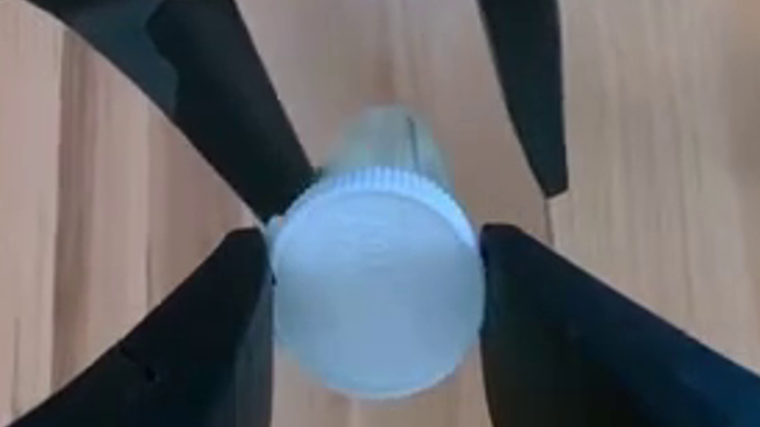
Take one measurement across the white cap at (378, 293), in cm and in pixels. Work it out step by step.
Actual size ≈ 2.7 cm
Edge pixels: (370, 170), (386, 397)
Size in the image = √((386 − 370)² + (397 − 170)²) = 228 px
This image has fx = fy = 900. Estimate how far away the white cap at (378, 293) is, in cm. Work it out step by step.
Depth = focal length × actual size / size in the image = 900 × 2.7 / 228 = 10.7 cm
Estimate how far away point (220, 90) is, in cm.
15.6
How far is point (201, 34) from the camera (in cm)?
15.4
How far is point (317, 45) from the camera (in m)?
0.414
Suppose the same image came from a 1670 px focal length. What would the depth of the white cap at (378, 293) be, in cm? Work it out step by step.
Depth = focal length × actual size / size in the image = 1670 × 2.7 / 228 = 19.8 cm
